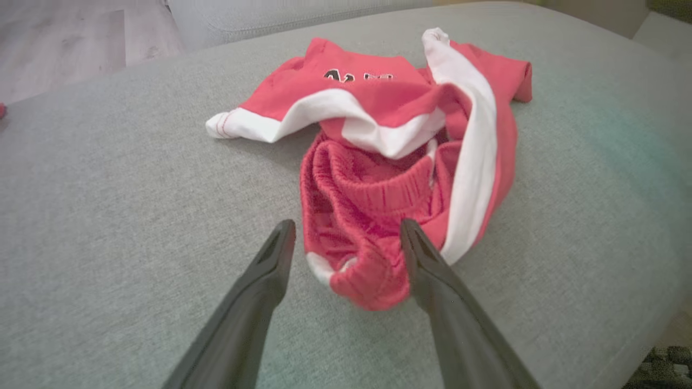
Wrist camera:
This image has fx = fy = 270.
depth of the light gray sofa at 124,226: 0.148 meters
